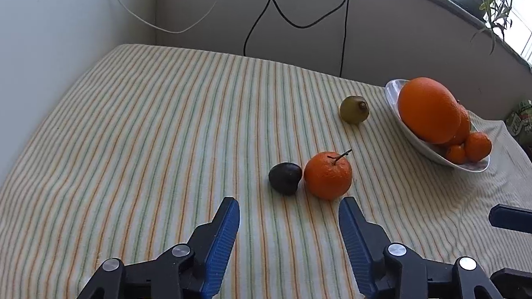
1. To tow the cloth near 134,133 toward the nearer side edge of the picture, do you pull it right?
No.
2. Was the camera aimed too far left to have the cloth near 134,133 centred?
No.
